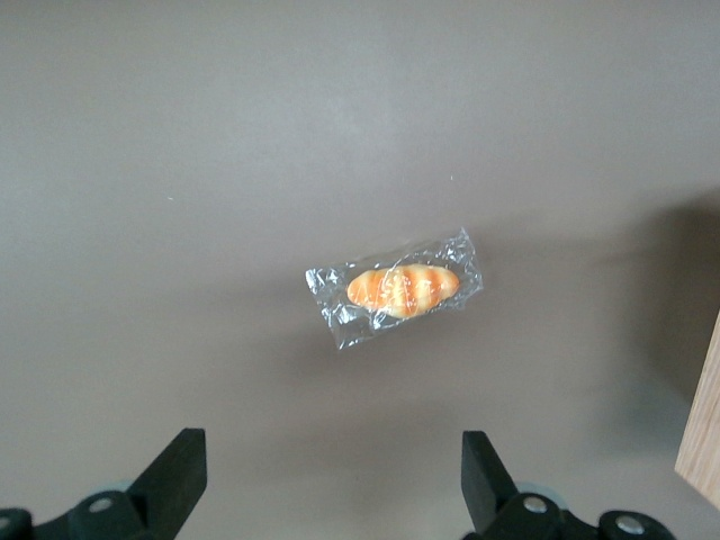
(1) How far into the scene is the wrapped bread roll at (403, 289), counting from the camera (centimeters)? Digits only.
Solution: 55.4
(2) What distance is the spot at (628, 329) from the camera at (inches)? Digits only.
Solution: 22.6
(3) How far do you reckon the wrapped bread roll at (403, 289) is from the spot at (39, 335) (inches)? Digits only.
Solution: 18.7
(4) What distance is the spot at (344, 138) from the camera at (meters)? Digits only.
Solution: 0.524
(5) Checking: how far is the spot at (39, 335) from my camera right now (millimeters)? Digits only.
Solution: 564
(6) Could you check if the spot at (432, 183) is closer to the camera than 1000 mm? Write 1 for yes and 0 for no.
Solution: 1
